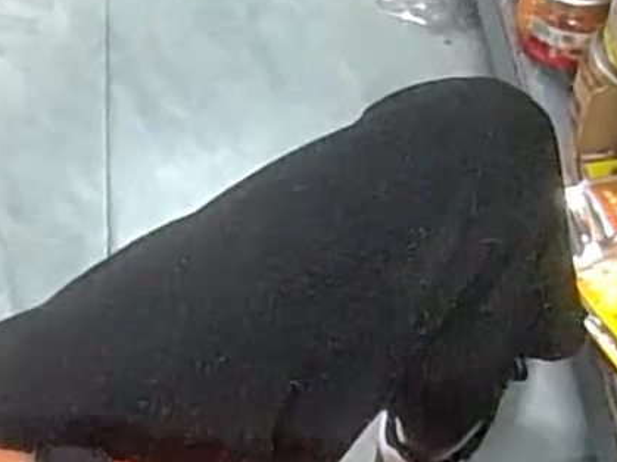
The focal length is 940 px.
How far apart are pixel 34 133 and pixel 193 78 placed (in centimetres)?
21.2

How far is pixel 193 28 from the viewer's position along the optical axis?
1254mm

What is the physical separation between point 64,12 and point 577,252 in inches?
32.22

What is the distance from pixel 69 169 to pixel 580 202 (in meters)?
0.641

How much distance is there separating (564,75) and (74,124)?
63.0cm

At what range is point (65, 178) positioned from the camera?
3.868 ft

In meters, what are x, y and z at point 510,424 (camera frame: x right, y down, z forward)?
(0.215, 0.206, 0.992)

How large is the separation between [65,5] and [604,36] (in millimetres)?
773

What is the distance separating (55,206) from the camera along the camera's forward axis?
1.165 metres

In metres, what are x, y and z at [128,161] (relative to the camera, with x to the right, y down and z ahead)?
(-0.226, -0.089, 1.220)

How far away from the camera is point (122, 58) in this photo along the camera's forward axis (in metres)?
1.265

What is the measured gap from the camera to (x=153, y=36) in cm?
126.5

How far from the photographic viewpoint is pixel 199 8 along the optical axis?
1270 mm

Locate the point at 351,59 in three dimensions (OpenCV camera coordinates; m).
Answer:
(0.055, -0.218, 1.192)

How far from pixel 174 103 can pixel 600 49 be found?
57.2 cm

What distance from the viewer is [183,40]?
125.0 centimetres

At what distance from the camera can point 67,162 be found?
3.907 ft

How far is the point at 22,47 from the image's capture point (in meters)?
1.289
